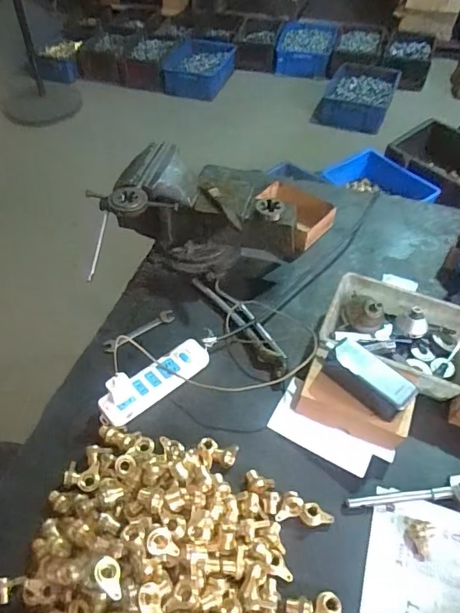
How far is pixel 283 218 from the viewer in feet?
2.996

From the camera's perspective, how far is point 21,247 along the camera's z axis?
2007mm

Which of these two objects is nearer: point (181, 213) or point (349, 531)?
point (349, 531)

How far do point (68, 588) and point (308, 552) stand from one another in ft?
1.072

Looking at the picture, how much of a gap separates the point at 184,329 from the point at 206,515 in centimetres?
35.7

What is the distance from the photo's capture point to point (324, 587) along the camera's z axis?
641 millimetres

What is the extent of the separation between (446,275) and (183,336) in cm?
57.4

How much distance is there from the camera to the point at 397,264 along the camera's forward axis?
1065mm

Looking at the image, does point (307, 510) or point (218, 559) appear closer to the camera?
point (218, 559)

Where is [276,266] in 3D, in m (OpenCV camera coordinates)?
(0.092, -0.082, 1.011)

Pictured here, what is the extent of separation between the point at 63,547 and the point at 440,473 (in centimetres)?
56.1

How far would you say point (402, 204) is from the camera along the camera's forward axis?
45.56 inches

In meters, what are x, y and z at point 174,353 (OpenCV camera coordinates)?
(-0.100, 0.084, 0.816)

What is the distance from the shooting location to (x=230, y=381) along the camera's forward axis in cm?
83.5

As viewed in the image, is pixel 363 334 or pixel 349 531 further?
pixel 363 334

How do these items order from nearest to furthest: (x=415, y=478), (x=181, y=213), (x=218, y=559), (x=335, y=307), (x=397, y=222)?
(x=218, y=559) < (x=415, y=478) < (x=335, y=307) < (x=181, y=213) < (x=397, y=222)

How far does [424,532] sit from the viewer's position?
2.261 ft

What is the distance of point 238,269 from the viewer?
1.016 meters

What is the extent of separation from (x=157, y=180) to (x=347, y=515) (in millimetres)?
638

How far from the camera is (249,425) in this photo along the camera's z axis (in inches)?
30.54

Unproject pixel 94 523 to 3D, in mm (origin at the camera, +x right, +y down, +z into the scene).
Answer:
(-182, 290, 602)

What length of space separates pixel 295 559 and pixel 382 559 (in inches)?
4.63

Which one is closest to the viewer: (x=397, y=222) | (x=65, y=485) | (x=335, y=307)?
(x=65, y=485)
